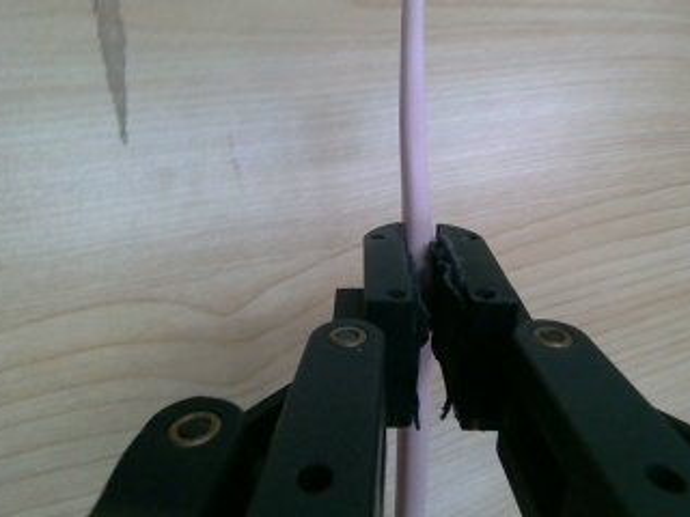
Estimate the distance that separates the spot at pixel [106, 453] and the spot at pixel [688, 82]. [inches]
About 11.0 inches

distance from camera to the spot at pixel [578, 35] in inches?
About 7.6 inches

The spot at pixel [611, 192] — depth in inches?
About 7.6 inches

Is the spot at pixel [31, 382] more distant from the camera than 10 inches? Yes or no?
No

Depth of the spot at pixel [688, 82] from the viewer in inches?
About 7.9 inches

How far is the spot at pixel [37, 296] from the spot at pixel [578, 35] in inches?
About 9.0 inches

How far from the camera would you say the spot at pixel [37, 296] is in inches?
About 6.2 inches

What is the Euclidean distance between the spot at pixel [445, 106] and the spot at pixel [611, 192] in inches?
About 3.2 inches

